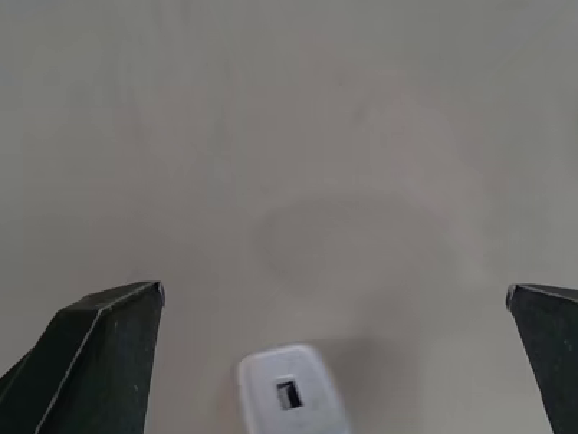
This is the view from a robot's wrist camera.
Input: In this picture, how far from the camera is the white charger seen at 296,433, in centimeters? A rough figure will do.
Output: 11 cm
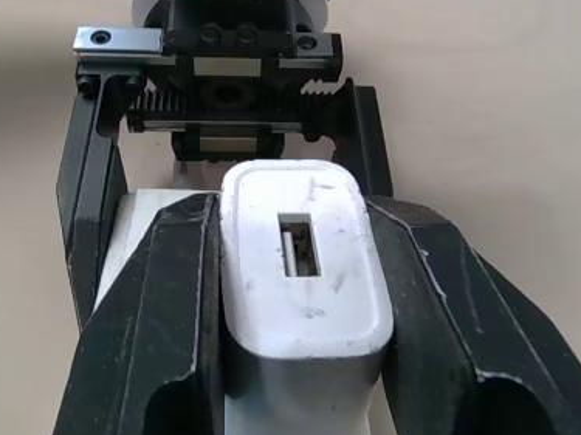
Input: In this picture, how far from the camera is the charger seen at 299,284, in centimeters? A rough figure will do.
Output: 8 cm
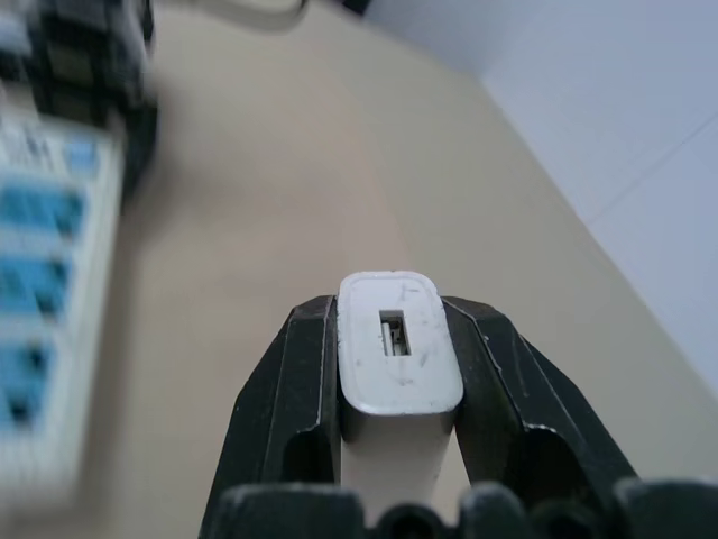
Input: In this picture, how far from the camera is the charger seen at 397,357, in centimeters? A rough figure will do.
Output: 8 cm
